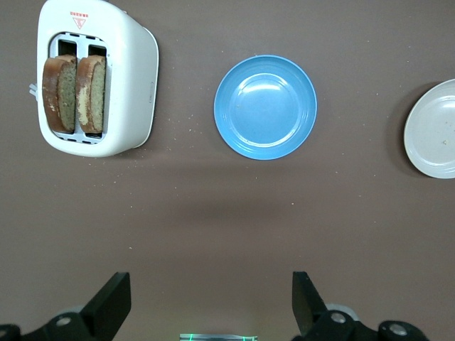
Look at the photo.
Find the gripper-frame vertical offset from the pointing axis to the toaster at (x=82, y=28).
Up by 24.0 cm.
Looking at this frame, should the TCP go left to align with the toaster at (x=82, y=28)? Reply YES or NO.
YES.
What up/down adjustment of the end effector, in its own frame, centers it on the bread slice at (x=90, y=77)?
Up by 16.8 cm.
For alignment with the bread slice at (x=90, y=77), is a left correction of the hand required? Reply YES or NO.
YES.
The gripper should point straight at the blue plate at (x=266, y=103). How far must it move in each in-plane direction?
Right by 8.1 cm, up by 16.7 cm.
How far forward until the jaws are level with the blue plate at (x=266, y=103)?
Around 39.7 cm.
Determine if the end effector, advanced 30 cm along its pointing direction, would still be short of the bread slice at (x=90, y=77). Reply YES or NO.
NO.
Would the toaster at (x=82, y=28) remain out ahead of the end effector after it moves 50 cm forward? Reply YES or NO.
NO.
